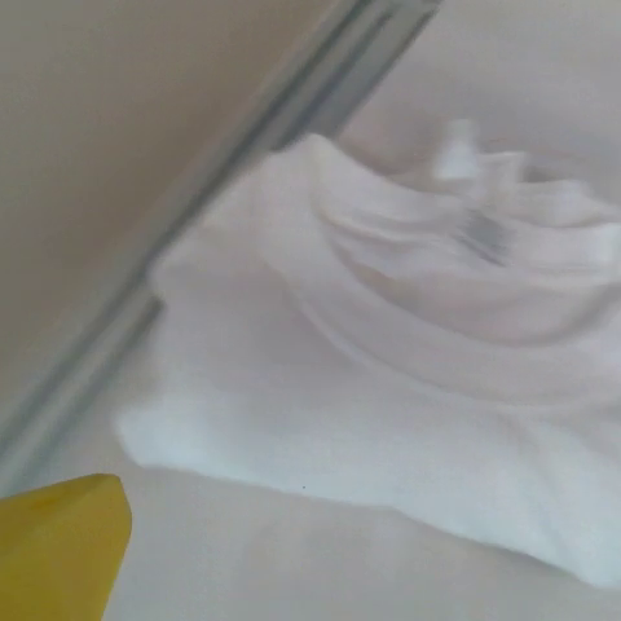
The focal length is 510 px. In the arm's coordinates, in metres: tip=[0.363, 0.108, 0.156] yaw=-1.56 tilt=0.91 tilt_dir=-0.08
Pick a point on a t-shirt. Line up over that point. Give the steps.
T-shirt: at (450, 375)
Spot straight below the gripper: (345, 533)
Offset right in the image ~ 0.038 m
Offset up in the image ~ 0.053 m
Image right, in the arm's axes = (cos(yaw), sin(yaw)) = (cos(-1.56), sin(-1.56)) = (0.011, -1.000)
Image up, in the arm's axes = (-sin(yaw), cos(yaw)) = (1.000, 0.011)
Move = offset right * image right + offset up * image up = 0.038 * (0.011, -1.000) + 0.053 * (1.000, 0.011) = (0.053, -0.037) m
Goal = tip + move = (0.363, 0.108) + (0.053, -0.037) = (0.416, 0.071) m
Length of the move = sqrt(0.053**2 + (-0.037)**2) = 0.065 m
Already lined up (within 0.02 m)? 0.065 >= 0.02, so no
